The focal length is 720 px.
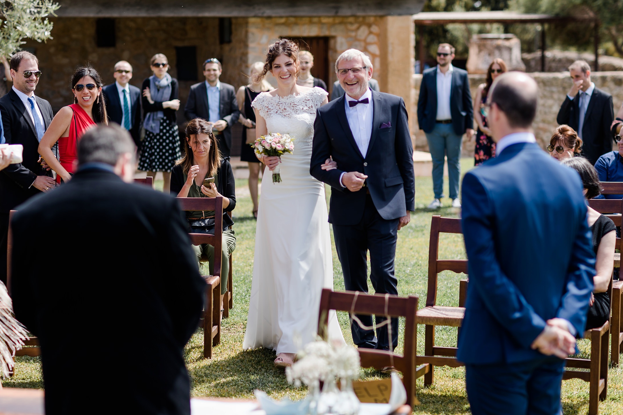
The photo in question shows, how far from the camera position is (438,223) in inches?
193

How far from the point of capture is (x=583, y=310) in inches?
109

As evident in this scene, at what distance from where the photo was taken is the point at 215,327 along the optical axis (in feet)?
18.2

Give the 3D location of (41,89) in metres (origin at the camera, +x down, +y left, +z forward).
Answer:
(-3.09, 7.08, 18.86)

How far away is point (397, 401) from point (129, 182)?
1.23 meters

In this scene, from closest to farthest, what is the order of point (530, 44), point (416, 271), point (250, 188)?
point (416, 271), point (250, 188), point (530, 44)

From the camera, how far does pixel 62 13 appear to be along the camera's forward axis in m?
13.8

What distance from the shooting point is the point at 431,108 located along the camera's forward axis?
11.5m

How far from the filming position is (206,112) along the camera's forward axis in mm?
10641

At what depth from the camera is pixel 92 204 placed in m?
2.22

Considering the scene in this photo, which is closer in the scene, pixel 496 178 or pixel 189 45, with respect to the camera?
pixel 496 178

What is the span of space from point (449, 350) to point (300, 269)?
1192 millimetres

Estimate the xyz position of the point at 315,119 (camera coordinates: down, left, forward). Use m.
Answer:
(-0.62, -0.03, 5.14)

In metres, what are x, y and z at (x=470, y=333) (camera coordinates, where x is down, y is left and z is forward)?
(0.48, -0.61, 2.74)

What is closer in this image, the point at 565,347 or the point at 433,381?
the point at 565,347

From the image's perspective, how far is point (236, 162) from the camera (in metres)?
15.4

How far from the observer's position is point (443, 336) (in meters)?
5.79

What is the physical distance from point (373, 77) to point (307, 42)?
5.68 ft

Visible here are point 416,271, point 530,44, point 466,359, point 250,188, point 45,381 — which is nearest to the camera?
point 45,381

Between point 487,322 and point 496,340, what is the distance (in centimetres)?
8

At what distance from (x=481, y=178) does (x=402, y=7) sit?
44.0ft

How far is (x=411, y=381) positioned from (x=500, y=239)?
0.86m

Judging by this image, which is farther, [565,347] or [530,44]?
[530,44]
